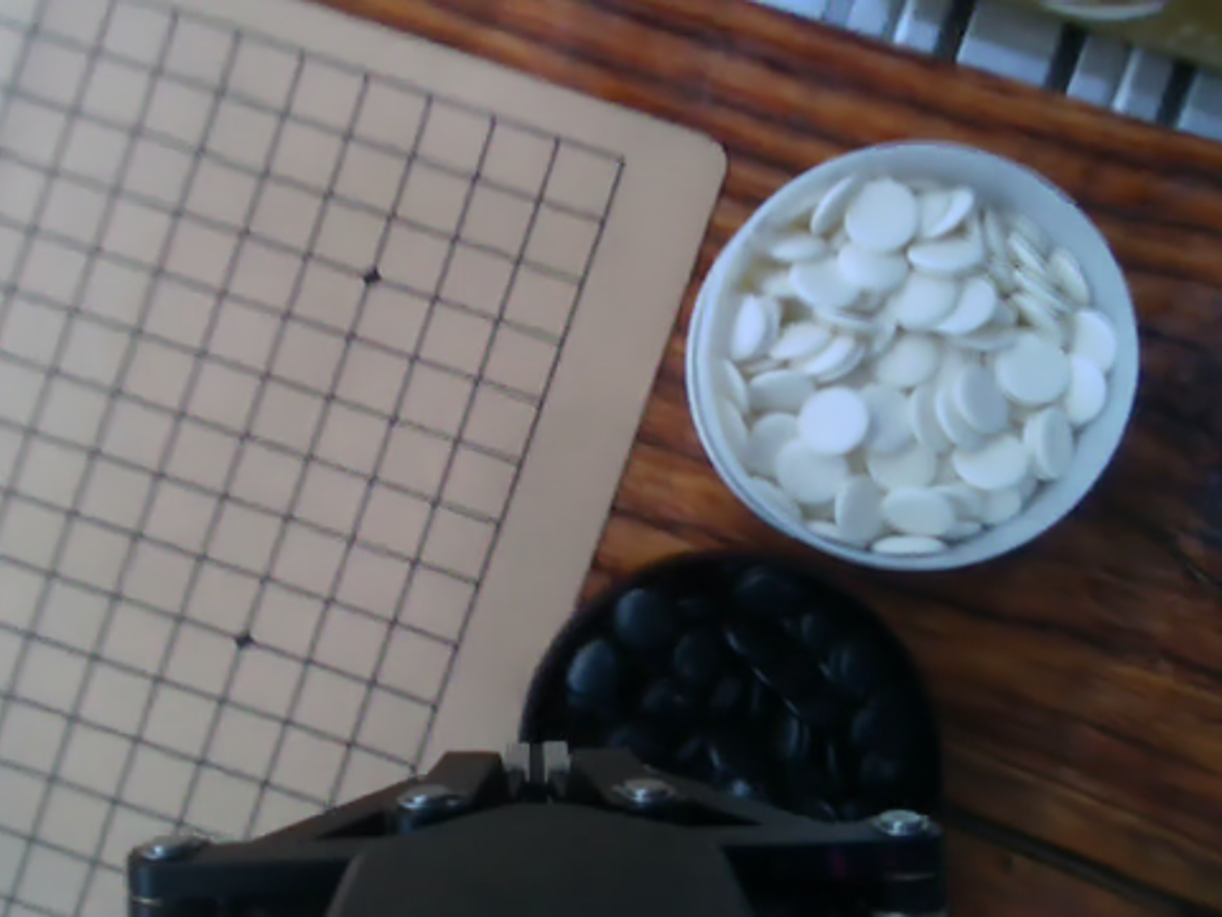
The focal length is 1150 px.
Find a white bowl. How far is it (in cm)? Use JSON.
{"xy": [1011, 187], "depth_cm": 35.2}
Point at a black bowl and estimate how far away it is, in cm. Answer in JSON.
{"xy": [729, 671], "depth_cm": 35.5}
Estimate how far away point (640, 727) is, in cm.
35.7
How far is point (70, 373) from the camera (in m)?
0.400
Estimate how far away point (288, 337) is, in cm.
39.8
